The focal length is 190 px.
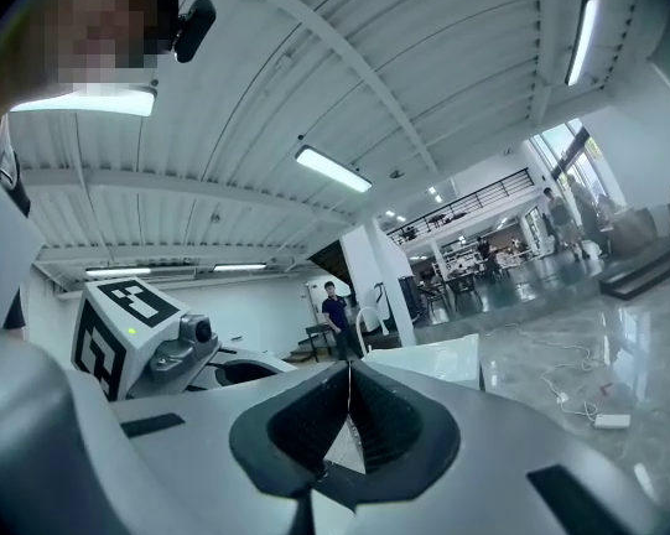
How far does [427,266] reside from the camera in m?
5.925

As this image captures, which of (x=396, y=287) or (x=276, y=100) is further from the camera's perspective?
(x=396, y=287)

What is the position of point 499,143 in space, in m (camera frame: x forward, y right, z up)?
(1.929, 2.492, 1.936)

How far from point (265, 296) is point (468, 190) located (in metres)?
7.753

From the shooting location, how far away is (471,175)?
5.490m

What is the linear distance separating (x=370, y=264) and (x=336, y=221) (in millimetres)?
1364

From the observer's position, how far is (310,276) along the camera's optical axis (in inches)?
222.82

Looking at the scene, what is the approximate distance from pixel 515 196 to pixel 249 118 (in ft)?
24.125

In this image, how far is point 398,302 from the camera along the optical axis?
3196mm

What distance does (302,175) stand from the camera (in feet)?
7.454

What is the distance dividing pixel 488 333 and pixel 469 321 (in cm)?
36.3

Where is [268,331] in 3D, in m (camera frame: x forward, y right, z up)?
(4.666, -1.773, -1.673)

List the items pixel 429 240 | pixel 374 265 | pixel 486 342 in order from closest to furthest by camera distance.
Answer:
pixel 486 342, pixel 374 265, pixel 429 240

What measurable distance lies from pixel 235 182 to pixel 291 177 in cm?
69.4

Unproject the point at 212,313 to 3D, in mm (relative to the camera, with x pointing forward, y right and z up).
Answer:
(3953, -2904, -1087)

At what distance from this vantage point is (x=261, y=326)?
4.612 metres

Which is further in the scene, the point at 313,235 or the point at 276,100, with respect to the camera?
the point at 313,235

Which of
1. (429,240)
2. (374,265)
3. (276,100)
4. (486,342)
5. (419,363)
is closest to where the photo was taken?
(419,363)

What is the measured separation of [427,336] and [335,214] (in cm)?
278.8

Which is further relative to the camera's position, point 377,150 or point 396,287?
point 396,287

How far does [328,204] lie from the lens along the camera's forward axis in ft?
10.487

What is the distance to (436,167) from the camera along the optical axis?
2.443 metres

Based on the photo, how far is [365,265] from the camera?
414.2 cm
